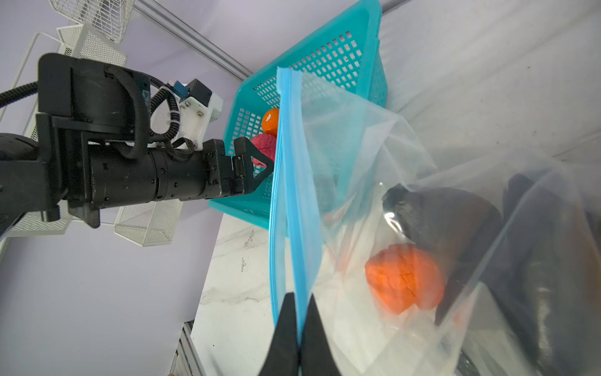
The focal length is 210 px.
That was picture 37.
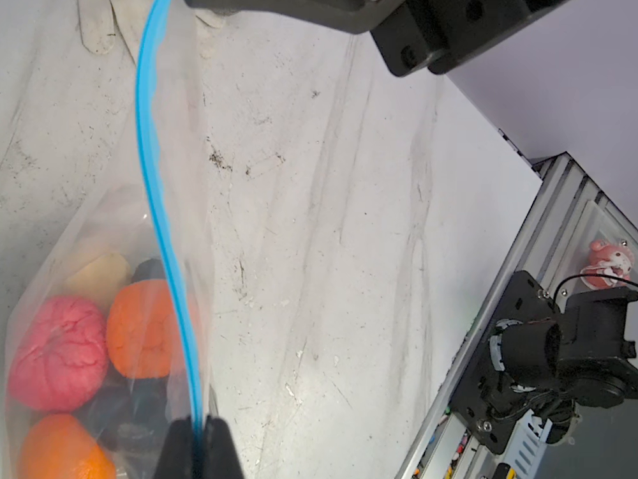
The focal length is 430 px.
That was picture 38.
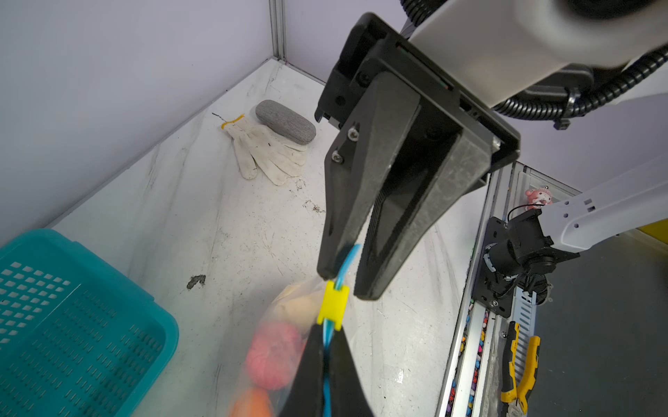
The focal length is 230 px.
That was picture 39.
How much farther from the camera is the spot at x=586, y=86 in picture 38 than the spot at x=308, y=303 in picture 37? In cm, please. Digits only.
57
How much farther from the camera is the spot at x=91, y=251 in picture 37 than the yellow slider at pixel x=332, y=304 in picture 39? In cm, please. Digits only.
40
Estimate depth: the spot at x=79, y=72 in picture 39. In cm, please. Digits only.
38
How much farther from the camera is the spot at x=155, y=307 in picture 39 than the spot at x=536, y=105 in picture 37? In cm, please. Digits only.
10
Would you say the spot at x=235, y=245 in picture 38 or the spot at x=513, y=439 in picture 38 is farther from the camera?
spot at x=513, y=439 in picture 38
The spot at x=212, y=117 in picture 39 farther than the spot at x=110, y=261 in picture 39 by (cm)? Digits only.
18
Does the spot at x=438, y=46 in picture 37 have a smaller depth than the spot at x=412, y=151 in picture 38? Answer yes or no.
yes
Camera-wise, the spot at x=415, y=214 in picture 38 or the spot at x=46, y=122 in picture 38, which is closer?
spot at x=46, y=122 in picture 38
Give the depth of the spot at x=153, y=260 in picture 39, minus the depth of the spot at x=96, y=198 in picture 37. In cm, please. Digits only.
24
